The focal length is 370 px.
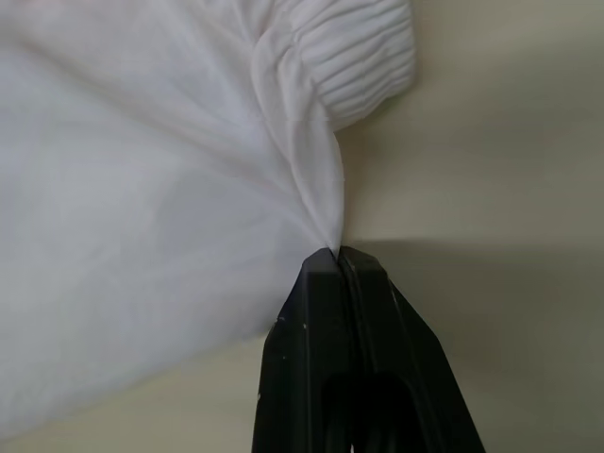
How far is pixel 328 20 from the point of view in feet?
0.260

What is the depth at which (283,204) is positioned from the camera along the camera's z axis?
94 mm

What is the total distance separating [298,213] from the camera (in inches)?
3.67

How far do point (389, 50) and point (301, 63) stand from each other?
0.063 ft

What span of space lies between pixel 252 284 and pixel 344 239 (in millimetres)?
27

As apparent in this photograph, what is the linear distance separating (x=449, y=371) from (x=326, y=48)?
67mm

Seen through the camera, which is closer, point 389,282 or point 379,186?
point 389,282

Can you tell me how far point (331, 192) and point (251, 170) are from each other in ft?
0.071

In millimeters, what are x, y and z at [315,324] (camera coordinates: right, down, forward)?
(3, 17, 64)

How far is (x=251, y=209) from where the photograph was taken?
0.096 m

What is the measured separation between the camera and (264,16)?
8.7 centimetres

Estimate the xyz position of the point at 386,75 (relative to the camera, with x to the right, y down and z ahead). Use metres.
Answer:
(0.020, -0.034, 0.082)

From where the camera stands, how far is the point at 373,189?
99 mm

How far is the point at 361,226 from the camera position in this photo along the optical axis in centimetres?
10.0

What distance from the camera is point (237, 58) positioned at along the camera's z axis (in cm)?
9.1

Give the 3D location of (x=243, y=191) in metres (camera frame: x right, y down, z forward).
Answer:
(-0.014, -0.009, 0.096)

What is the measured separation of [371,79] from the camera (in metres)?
0.082

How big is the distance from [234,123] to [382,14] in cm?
4.2

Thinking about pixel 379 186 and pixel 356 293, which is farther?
pixel 379 186

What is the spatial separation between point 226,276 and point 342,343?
0.045m
